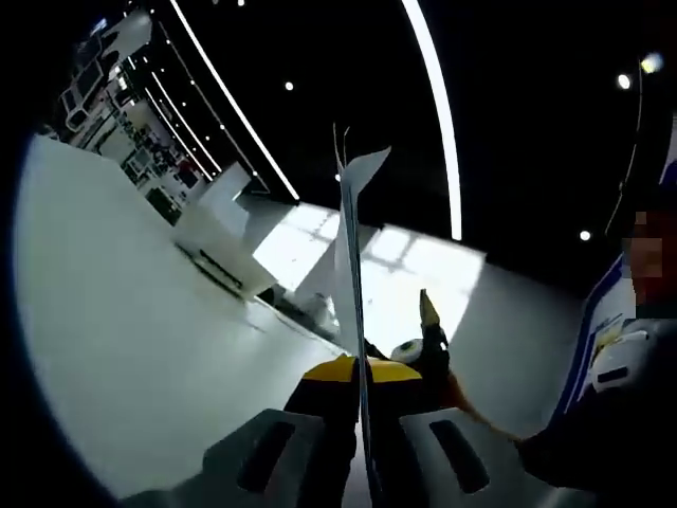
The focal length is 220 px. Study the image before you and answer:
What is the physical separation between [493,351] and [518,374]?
45.0 cm

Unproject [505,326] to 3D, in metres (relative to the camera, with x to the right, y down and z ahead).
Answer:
(1.750, 0.853, 2.146)

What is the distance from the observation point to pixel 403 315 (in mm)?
2685

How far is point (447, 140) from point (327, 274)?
256.7 cm

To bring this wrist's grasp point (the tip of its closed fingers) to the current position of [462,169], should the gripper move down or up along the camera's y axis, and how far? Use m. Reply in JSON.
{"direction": "up", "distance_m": 1.081}

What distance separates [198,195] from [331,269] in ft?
15.843

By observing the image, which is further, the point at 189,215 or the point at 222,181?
the point at 222,181

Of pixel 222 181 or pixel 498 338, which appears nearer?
pixel 498 338

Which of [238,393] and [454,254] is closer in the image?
[238,393]

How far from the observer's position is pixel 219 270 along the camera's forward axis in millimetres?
705

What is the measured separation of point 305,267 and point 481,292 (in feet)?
9.043

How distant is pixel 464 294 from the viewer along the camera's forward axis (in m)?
2.570

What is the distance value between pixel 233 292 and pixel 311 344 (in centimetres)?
42.5

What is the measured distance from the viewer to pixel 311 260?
3.752 m

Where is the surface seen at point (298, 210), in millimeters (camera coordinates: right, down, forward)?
(-1334, -1005, 4844)

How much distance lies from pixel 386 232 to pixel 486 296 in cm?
185.5

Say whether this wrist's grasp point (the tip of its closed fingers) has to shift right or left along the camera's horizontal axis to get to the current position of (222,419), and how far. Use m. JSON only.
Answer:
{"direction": "left", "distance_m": 0.104}

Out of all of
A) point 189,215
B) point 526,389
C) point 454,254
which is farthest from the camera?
point 454,254

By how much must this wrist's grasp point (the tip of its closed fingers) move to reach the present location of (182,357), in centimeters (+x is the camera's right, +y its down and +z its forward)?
(-16.6, 4.8, 2.3)

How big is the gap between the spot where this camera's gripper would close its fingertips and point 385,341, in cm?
264.7

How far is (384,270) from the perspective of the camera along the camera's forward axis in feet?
10.444

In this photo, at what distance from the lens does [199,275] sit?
0.490 m

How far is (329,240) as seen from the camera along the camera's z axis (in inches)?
153.84

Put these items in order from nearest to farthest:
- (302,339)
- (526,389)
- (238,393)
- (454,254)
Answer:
(238,393) < (302,339) < (526,389) < (454,254)

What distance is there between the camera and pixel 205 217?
55.6cm

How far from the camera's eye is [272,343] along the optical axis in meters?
0.481

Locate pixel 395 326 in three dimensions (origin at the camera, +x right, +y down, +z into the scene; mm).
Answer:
(455, 882, 2636)
